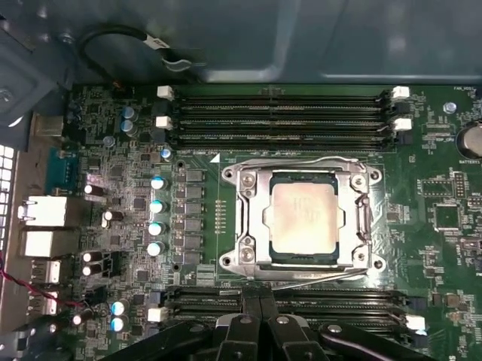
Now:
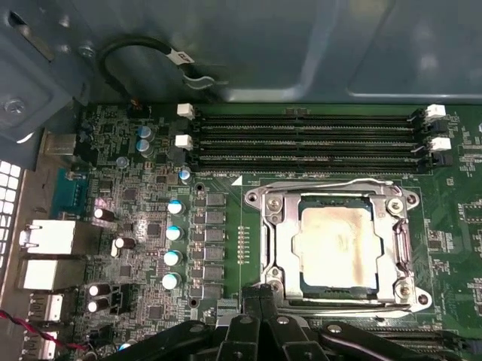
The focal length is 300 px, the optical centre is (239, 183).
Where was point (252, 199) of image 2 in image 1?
[229, 175]
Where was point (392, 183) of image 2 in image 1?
[357, 160]
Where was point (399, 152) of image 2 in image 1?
[366, 131]
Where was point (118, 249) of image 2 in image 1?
[108, 221]
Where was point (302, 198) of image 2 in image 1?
[273, 174]
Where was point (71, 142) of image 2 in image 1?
[59, 124]
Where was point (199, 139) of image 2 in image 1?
[179, 119]
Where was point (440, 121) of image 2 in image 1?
[403, 102]
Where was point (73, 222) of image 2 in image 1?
[65, 198]
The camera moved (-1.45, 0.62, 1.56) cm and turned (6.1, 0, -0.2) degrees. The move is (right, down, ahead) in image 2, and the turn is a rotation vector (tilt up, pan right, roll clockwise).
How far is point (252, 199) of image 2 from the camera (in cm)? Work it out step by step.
Match in image 1: (229, 175)
Lens distortion: small
Without the rotation = (229, 175) rotated by (-6.1, 0, 0.2) degrees = (229, 207)
Parallax in x = 229 - 252 = -23 px
Pixels from centre = 229 - 239 = -10 px
Depth = (focal length * move right - pixels from centre * move ahead) / parallax = (300 * (-1.45) - (-10) * 1.56) / (-23) = (-435 - (-15.6)) / (-23) = -419.4 / (-23) = 18.2 cm
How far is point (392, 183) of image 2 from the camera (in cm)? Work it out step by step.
Match in image 1: (357, 160)
Lens distortion: small
Without the rotation = (357, 160) rotated by (-6.1, 0, 0.2) degrees = (357, 192)
Parallax in x = 357 - 392 = -35 px
Pixels from centre = 357 - 239 = 118 px
Depth = (focal length * move right - pixels from centre * move ahead) / parallax = (300 * (-1.45) - 118 * 1.56) / (-35) = (-435 - 184.08) / (-35) = -619.08 / (-35) = 17.7 cm
